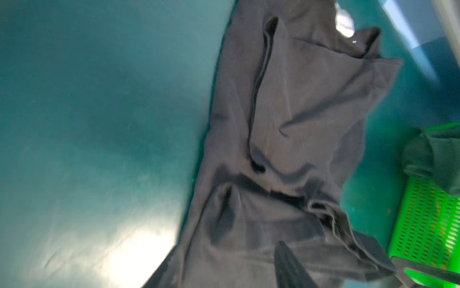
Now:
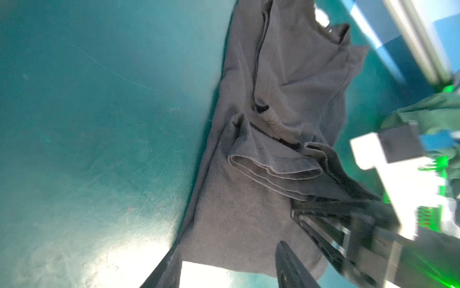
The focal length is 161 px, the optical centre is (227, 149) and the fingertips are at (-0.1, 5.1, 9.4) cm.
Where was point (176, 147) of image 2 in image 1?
[151, 225]
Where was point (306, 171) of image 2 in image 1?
[307, 242]
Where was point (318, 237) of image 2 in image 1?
out of view
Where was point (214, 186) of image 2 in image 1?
[196, 272]
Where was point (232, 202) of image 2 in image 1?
[217, 284]
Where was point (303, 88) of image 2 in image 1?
[313, 127]
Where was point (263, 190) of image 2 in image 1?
[255, 264]
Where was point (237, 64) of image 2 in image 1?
[227, 113]
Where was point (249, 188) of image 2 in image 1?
[238, 263]
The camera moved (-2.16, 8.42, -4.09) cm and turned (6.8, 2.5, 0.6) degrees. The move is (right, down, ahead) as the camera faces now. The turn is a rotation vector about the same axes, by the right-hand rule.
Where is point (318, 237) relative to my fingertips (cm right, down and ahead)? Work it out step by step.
In image 1: out of view, so can't triangulate
Estimated depth ≈ 17.7 cm
Right of the camera ≈ 10.0 cm
Down from the camera ≈ 9.0 cm
From the fingertips = (right, down, depth) − fingertips = (10.0, 9.0, 17.7) − (-0.1, 5.1, 9.4) = (10.1, 3.9, 8.3) cm
Between the fingers? no
